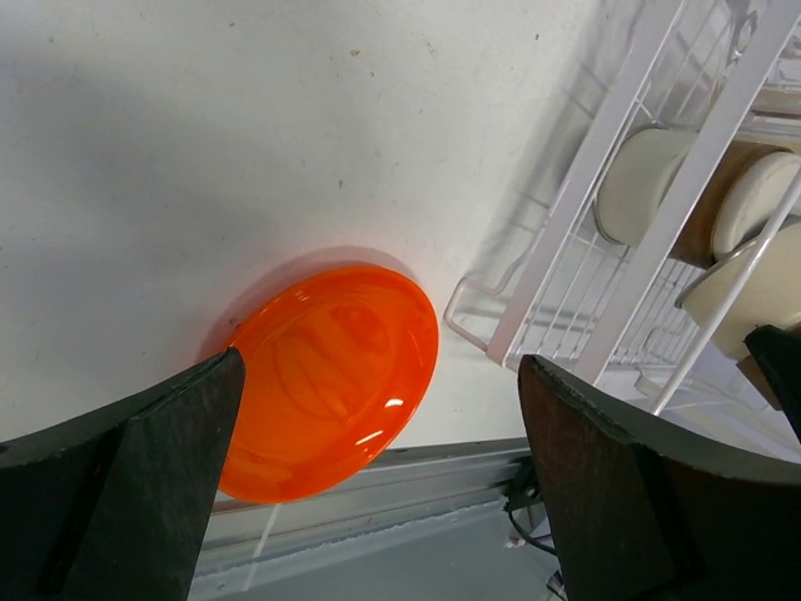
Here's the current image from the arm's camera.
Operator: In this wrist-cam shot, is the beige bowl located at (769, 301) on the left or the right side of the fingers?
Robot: The answer is right.
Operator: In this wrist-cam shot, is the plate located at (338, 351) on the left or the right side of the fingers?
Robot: The answer is left.
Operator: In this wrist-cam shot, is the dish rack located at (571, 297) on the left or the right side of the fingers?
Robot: The answer is right.
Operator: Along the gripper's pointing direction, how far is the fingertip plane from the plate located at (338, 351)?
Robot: Around 7.2 cm to go.
